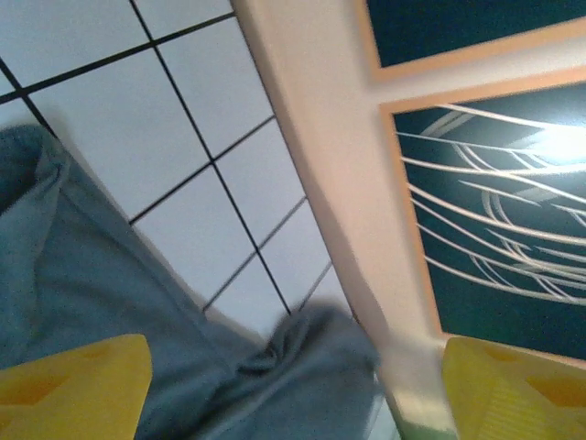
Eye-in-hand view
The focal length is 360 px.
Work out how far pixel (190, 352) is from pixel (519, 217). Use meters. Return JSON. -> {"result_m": 0.317}
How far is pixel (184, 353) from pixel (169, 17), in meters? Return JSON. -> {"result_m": 0.267}
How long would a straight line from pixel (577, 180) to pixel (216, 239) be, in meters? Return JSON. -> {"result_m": 0.302}
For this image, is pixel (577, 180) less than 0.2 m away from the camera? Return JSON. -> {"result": false}
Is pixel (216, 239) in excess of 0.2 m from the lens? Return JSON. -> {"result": true}
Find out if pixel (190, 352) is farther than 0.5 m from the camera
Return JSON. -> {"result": false}
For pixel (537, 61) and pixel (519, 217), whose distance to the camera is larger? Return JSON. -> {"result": "pixel (519, 217)"}
